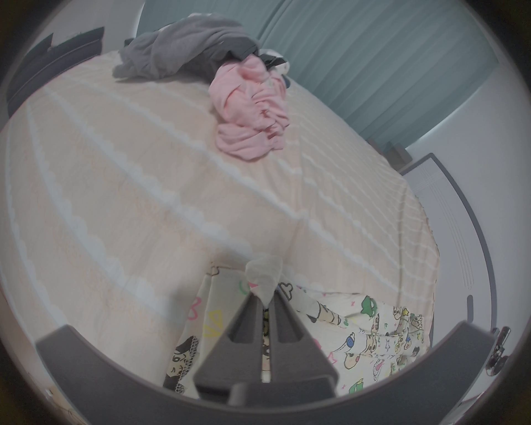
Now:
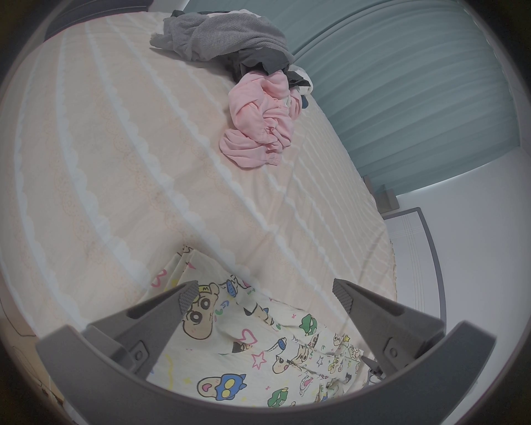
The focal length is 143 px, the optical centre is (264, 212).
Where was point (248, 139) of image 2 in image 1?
[245, 128]
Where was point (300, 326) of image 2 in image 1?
[362, 312]
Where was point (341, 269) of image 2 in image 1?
[380, 237]
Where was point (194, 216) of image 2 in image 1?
[214, 226]
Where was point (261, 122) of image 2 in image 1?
[252, 106]
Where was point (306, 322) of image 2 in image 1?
[366, 305]
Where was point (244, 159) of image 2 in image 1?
[248, 150]
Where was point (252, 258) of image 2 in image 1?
[291, 253]
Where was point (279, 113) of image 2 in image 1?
[267, 95]
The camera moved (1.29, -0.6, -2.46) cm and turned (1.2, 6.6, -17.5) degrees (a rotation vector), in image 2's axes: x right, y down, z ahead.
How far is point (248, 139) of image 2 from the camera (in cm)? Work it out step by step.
Same point in image 1: (245, 128)
Lens distortion: too large to triangulate
Depth ≈ 20.2 cm
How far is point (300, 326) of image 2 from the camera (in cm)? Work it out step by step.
Same point in image 1: (362, 312)
Lens distortion: too large to triangulate
Depth ≈ 18.8 cm
